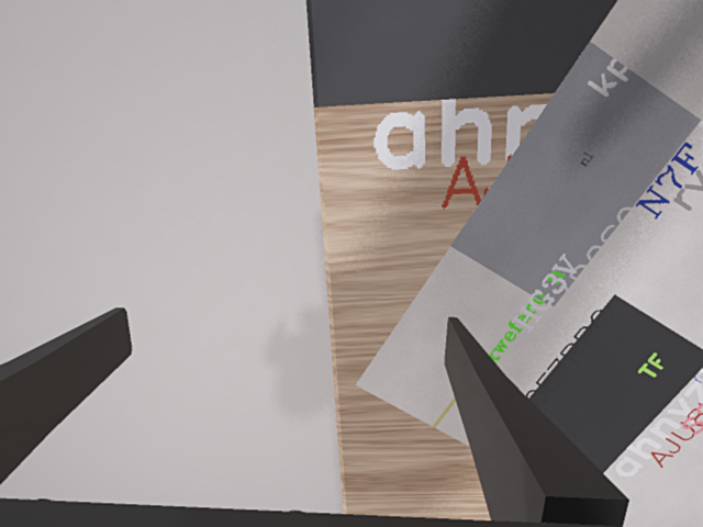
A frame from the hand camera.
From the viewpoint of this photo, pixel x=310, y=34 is 14.6 cm away.
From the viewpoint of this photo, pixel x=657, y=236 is 16.0 cm away.
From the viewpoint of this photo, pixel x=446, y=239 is 16.3 cm away.
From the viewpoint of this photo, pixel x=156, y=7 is 88.6 cm away.
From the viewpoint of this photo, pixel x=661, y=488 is 19.2 cm away.
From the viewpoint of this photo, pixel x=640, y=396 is 17.9 cm away.
